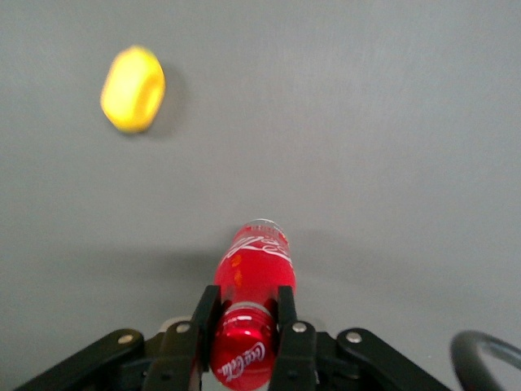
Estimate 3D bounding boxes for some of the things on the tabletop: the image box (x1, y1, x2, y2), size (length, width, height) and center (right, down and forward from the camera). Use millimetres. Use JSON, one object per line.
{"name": "yellow object", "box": [100, 46, 165, 133], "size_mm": [82, 48, 45], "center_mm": [-127, -106, 321]}

